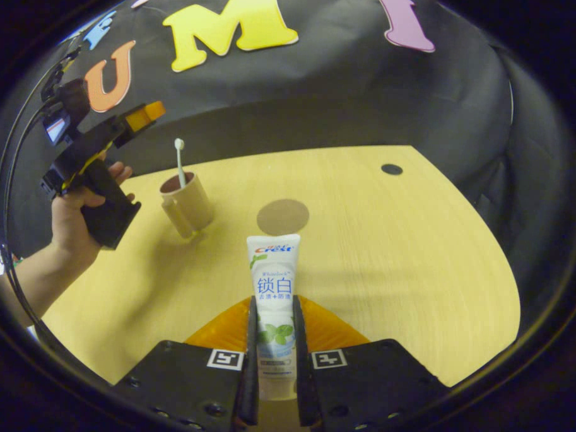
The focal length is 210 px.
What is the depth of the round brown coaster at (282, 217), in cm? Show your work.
Real size ≈ 9.8 cm
Opposite edges: (256, 220), (309, 213)
Size in pixels = sqrt((309 - 256)^2 + (220 - 213)^2) = 53 px
Depth = focal length * real size / size in pixels = 210 * 9.8 / 53 = 38.8 cm
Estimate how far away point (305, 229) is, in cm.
34.4
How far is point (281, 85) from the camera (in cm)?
41.3
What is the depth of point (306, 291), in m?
0.260
